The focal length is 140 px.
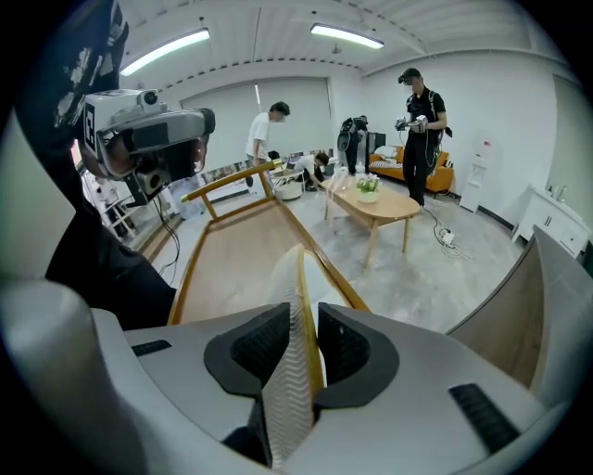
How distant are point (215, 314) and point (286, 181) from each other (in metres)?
2.661

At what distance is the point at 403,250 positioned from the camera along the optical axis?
1.057 m

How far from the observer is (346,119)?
2916 mm

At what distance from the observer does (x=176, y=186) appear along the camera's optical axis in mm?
2310

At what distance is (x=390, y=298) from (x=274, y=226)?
86.4 cm

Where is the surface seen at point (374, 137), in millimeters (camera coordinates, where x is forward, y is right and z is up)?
(2724, 1696, 2364)

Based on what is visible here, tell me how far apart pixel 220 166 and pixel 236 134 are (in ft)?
2.897

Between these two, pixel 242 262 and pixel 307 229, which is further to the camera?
pixel 307 229

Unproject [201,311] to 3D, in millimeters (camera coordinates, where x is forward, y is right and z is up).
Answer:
(192, -174, -127)

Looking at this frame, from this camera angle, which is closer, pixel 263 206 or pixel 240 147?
pixel 263 206

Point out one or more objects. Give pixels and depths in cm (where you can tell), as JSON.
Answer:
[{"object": "round low table", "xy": [375, 202], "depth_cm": 88.0}, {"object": "slipper", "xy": [288, 275]}]

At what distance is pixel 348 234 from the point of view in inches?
54.94

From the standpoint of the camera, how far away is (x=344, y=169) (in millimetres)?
1078

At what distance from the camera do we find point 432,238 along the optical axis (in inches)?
44.03

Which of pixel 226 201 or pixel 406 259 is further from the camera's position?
pixel 226 201

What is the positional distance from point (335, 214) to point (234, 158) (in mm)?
2993

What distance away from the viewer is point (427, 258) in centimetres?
95.2

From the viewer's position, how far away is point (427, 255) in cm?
97.5
